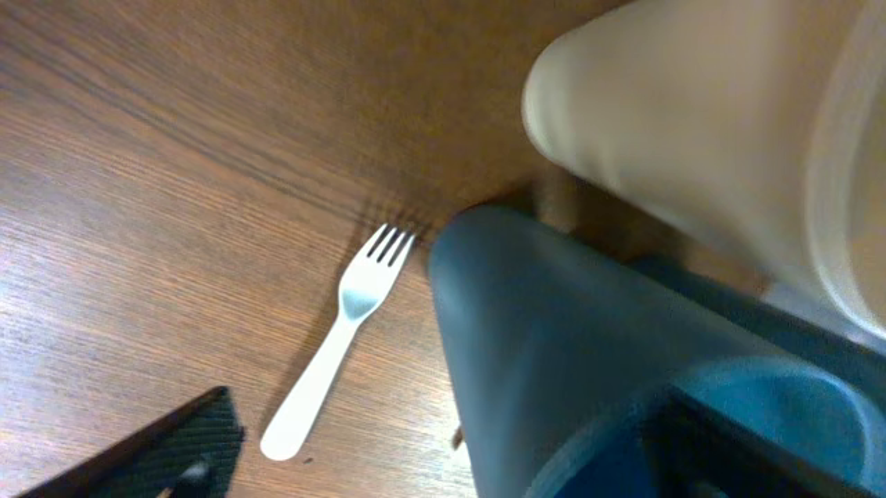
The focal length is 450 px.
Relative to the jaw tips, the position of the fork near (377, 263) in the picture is higher.
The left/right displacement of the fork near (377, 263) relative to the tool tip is 35 millimeters to the left.
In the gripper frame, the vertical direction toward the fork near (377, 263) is down.
